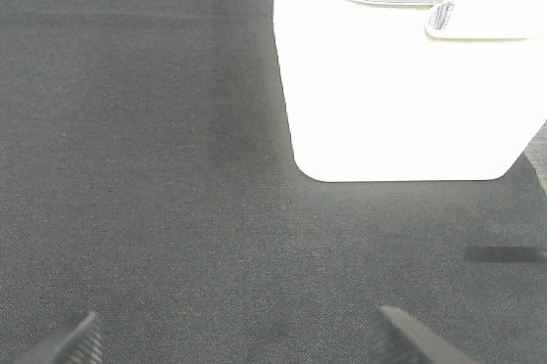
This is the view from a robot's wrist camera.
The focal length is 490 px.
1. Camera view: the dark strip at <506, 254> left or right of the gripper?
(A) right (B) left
A
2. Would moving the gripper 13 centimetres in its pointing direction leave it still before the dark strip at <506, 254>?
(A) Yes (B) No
A
